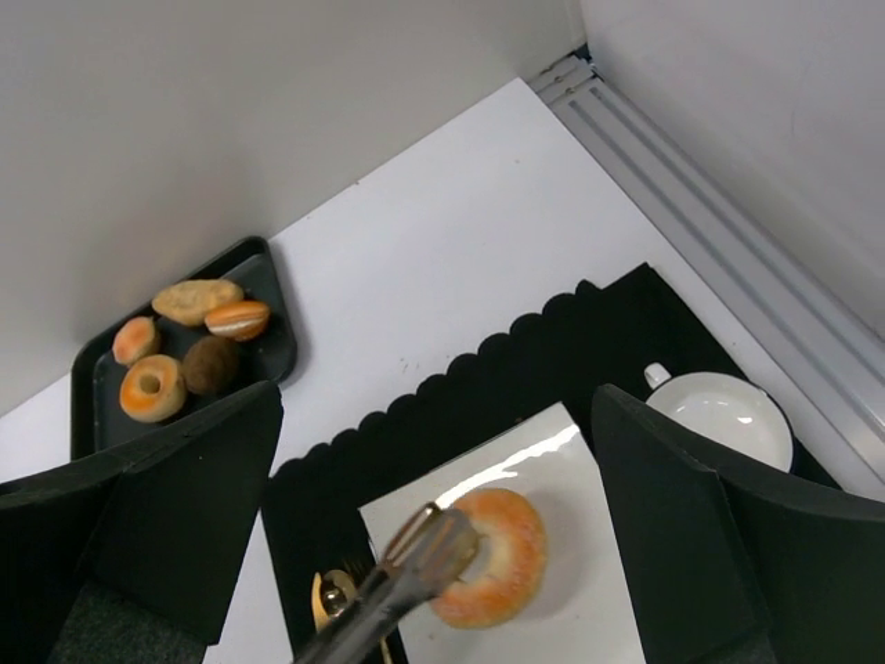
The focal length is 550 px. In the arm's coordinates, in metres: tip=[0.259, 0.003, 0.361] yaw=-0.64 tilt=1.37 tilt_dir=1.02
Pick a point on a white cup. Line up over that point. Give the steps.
White cup: at (721, 407)
Going straight down, the gripper lands at: (618, 535)
Offset right in the picture ~ 0.091 m
Offset up in the picture ~ 0.084 m
Picture right, in the arm's axes = (cos(yaw), sin(yaw)) = (cos(-0.64), sin(-0.64)) = (0.802, -0.597)
Picture up, in the arm's axes = (-sin(yaw), cos(yaw)) = (0.597, 0.802)
Move = offset right * picture right + offset up * picture up = 0.091 * (0.802, -0.597) + 0.084 * (0.597, 0.802) = (0.123, 0.013) m
Goal = tip + move = (0.259, 0.003) + (0.123, 0.013) = (0.382, 0.016) m
Length of the move = sqrt(0.123**2 + 0.013**2) = 0.124 m
Already lined up (within 0.02 m)? 0.124 >= 0.02, so no
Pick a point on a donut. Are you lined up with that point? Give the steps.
Donut: at (505, 519)
Going straight down, the gripper lands at: (618, 535)
Offset right in the picture ~ -0.066 m
Offset up in the picture ~ 0.005 m
Picture right, in the arm's axes = (cos(yaw), sin(yaw)) = (cos(-0.64), sin(-0.64)) = (0.802, -0.597)
Picture up, in the arm's axes = (-sin(yaw), cos(yaw)) = (0.597, 0.802)
Move = offset right * picture right + offset up * picture up = -0.066 * (0.802, -0.597) + 0.005 * (0.597, 0.802) = (-0.050, 0.043) m
Goal = tip + move = (0.259, 0.003) + (-0.050, 0.043) = (0.209, 0.046) m
Length of the move = sqrt((-0.050)**2 + 0.043**2) = 0.066 m
Lined up (within 0.02 m)? 0.066 >= 0.02, so no
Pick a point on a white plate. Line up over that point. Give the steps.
White plate: at (578, 619)
Going straight down, the gripper lands at: (618, 535)
Offset right in the picture ~ -0.035 m
Offset up in the picture ~ -0.058 m
Picture right, in the arm's axes = (cos(yaw), sin(yaw)) = (cos(-0.64), sin(-0.64)) = (0.802, -0.597)
Picture up, in the arm's axes = (-sin(yaw), cos(yaw)) = (0.597, 0.802)
Move = offset right * picture right + offset up * picture up = -0.035 * (0.802, -0.597) + (-0.058) * (0.597, 0.802) = (-0.063, -0.026) m
Goal = tip + move = (0.259, 0.003) + (-0.063, -0.026) = (0.196, -0.023) m
Length of the move = sqrt((-0.063)**2 + (-0.026)**2) = 0.068 m
Already lined up (within 0.02 m)? 0.068 >= 0.02, so no
